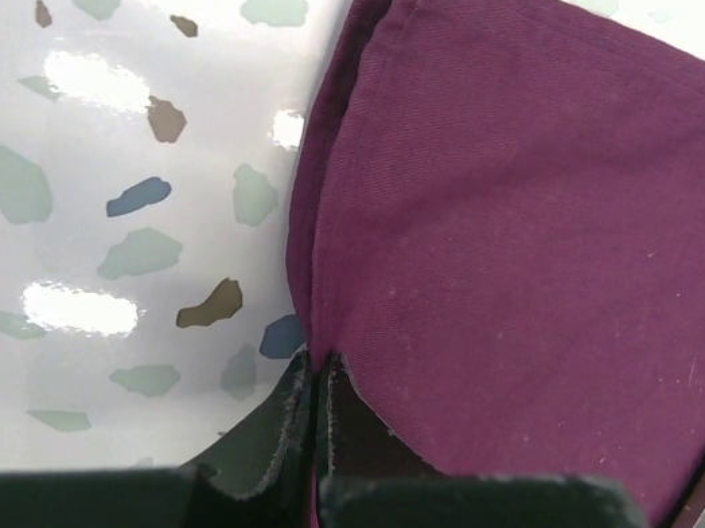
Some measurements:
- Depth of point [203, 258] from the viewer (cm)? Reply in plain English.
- The depth at point [203, 258] is 13.7 cm.
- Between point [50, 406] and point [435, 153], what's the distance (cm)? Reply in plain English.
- In the real scene, point [50, 406] and point [435, 153] are separated by 12.3 cm, point to point.
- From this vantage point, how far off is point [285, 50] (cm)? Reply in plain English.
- The distance from the camera to point [285, 50] is 12.7 cm.
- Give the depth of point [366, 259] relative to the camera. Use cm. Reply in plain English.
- Measured from the camera, point [366, 259] is 14.7 cm away.
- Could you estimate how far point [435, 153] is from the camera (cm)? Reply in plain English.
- Looking through the camera, point [435, 153] is about 14.1 cm away.
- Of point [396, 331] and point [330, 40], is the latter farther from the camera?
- nope
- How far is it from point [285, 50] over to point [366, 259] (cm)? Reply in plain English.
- The estimated distance from point [366, 259] to point [285, 50] is 5.8 cm.
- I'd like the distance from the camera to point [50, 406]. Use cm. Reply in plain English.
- Along the camera's viewing axis, point [50, 406] is 13.8 cm out.
